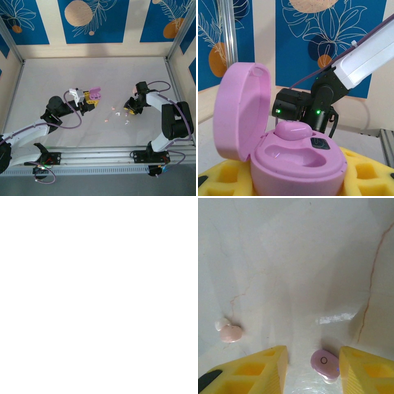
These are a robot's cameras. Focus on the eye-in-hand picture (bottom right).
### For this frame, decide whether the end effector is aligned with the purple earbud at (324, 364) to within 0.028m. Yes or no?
yes

